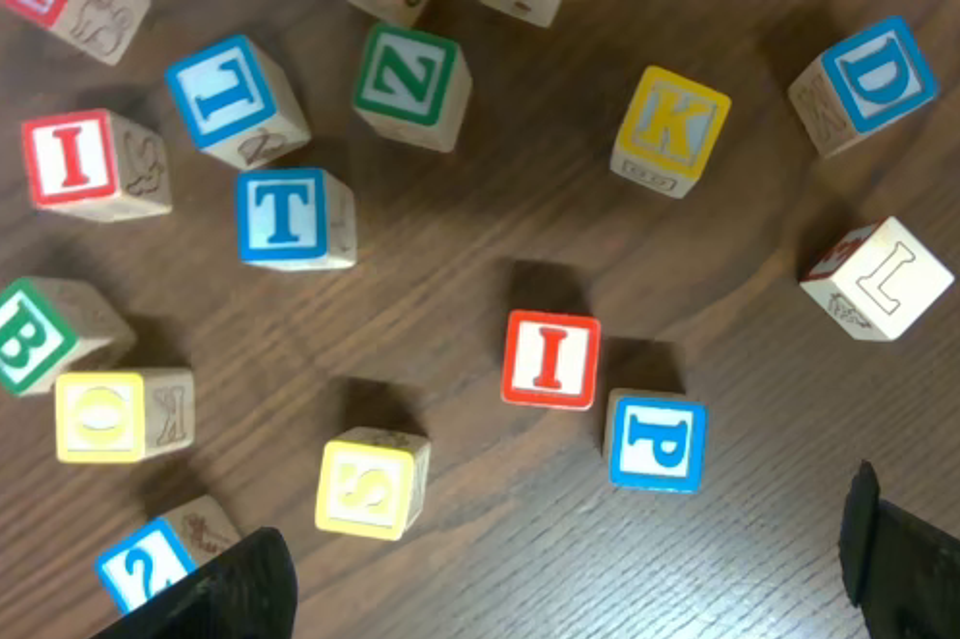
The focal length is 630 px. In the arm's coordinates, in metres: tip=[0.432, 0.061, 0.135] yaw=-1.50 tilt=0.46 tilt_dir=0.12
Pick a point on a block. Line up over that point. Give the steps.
Block: at (877, 280)
Going straight down, the gripper lands at: (566, 450)
Error right in the picture ~ 0.103 m
Error up in the picture ~ 0.061 m
Picture right, in the arm's axes = (cos(yaw), sin(yaw)) = (cos(-1.50), sin(-1.50)) = (0.071, -0.997)
Picture up, in the arm's axes = (-sin(yaw), cos(yaw)) = (0.997, 0.071)
Move = error right * picture right + error up * picture up = 0.103 * (0.071, -0.997) + 0.061 * (0.997, 0.071) = (0.068, -0.098) m
Target = tip + move = (0.432, 0.061) + (0.068, -0.098) = (0.500, -0.037) m
Length of the move = sqrt(0.068**2 + (-0.098)**2) = 0.119 m
Lined up already (within 0.02 m)? 0.119 >= 0.02, so no
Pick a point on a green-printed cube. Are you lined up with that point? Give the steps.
Green-printed cube: at (49, 329)
Going straight down, the gripper lands at: (566, 450)
Error right in the picture ~ -0.174 m
Error up in the picture ~ 0.042 m
Picture right, in the arm's axes = (cos(yaw), sin(yaw)) = (cos(-1.50), sin(-1.50)) = (0.071, -0.997)
Picture up, in the arm's axes = (-sin(yaw), cos(yaw)) = (0.997, 0.071)
Move = error right * picture right + error up * picture up = -0.174 * (0.071, -0.997) + 0.042 * (0.997, 0.071) = (0.030, 0.176) m
Target = tip + move = (0.432, 0.061) + (0.030, 0.176) = (0.462, 0.237) m
Length of the move = sqrt(0.030**2 + 0.176**2) = 0.179 m
Lined up (within 0.02 m)? 0.179 >= 0.02, so no
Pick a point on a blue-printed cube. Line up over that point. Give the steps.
Blue-printed cube: at (659, 421)
Going straight down, the gripper lands at: (566, 450)
Error right in the picture ~ 0.031 m
Error up in the picture ~ 0.014 m
Picture right, in the arm's axes = (cos(yaw), sin(yaw)) = (cos(-1.50), sin(-1.50)) = (0.071, -0.997)
Picture up, in the arm's axes = (-sin(yaw), cos(yaw)) = (0.997, 0.071)
Move = error right * picture right + error up * picture up = 0.031 * (0.071, -0.997) + 0.014 * (0.997, 0.071) = (0.016, -0.030) m
Target = tip + move = (0.432, 0.061) + (0.016, -0.030) = (0.448, 0.031) m
Length of the move = sqrt(0.016**2 + (-0.030)**2) = 0.034 m
Lined up already (within 0.02 m)? 0.034 >= 0.02, so no
